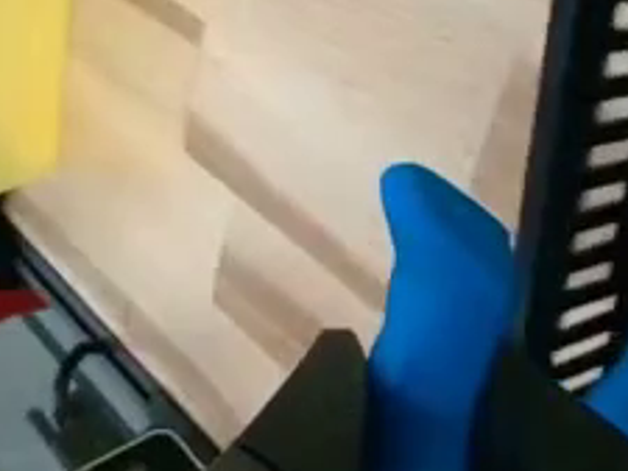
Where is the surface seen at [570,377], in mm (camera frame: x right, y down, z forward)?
(43, 24, 151)

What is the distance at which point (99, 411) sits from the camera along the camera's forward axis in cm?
33.6

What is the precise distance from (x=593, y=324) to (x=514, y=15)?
0.073 m

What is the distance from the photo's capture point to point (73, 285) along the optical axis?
1.213 ft

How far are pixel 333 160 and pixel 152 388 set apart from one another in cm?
14.7

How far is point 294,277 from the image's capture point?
265 millimetres

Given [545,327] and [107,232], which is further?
[107,232]

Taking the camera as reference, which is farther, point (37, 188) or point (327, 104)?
point (37, 188)

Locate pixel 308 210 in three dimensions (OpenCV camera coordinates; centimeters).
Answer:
(-0.1, -0.7, 25.2)

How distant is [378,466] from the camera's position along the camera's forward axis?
9.4 cm

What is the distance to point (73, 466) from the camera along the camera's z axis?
307 mm

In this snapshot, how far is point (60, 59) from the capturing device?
32.4 centimetres

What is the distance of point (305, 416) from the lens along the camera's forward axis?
0.265 feet

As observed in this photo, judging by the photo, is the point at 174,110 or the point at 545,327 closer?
the point at 545,327

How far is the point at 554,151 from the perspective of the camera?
12.7 cm

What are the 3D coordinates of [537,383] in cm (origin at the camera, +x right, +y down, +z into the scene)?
(2.2, 1.4, 8.8)

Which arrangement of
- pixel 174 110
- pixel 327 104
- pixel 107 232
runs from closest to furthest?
pixel 327 104, pixel 174 110, pixel 107 232

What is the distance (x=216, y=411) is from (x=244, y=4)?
0.143 metres

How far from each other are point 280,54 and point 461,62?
61 mm

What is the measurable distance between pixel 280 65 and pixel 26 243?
0.193 meters

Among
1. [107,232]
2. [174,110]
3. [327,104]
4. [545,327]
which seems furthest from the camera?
[107,232]

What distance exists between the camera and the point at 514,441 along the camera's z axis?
77 millimetres
